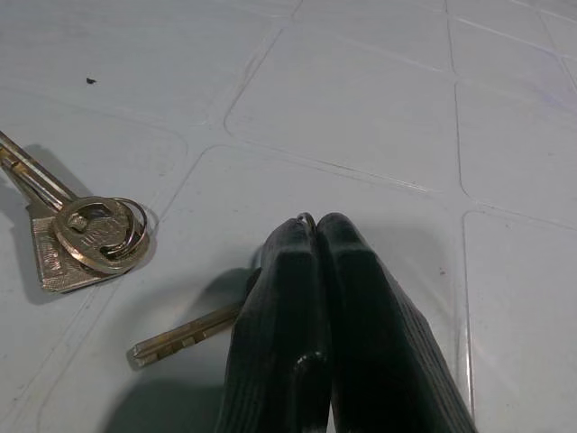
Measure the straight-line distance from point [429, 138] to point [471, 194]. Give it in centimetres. About 3.6 centimetres
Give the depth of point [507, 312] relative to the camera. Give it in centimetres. About 13.0 centimetres
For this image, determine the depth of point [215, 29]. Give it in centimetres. About 18.7 centimetres
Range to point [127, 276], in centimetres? About 10.1 centimetres
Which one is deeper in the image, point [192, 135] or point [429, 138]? Point [429, 138]
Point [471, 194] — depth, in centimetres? About 16.5 centimetres
